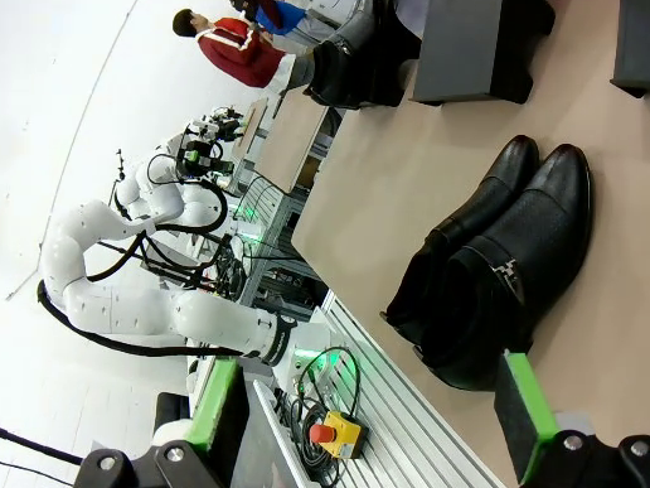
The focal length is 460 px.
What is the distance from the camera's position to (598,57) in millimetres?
444

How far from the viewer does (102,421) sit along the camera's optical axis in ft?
8.886

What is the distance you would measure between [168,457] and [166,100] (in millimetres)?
4460

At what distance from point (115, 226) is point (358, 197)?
23.38 inches

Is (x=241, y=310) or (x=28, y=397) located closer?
(x=241, y=310)

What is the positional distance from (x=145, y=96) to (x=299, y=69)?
3.614 m

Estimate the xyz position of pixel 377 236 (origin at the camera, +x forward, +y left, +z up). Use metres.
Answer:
(0.804, -0.092, 0.013)

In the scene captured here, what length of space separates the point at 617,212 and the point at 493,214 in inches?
5.48

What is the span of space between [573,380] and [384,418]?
519mm

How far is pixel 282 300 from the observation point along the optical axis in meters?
2.566

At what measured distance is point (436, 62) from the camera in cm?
66.1

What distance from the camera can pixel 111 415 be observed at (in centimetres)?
282.7

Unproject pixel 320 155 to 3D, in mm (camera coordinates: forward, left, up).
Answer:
(1923, 21, 375)

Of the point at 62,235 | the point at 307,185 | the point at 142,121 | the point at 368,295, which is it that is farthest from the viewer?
the point at 142,121

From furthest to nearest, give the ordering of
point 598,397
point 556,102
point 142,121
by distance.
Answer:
point 142,121 > point 556,102 > point 598,397

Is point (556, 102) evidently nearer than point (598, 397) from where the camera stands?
No

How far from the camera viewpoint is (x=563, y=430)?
0.336ft

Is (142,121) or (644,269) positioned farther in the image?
(142,121)

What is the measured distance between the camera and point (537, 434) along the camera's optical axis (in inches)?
4.08

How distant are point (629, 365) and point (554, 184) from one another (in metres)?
0.189

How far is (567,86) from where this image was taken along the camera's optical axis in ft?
1.582

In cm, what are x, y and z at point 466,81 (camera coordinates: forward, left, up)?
(57.6, -19.1, 22.3)

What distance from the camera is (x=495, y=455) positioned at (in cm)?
40.2
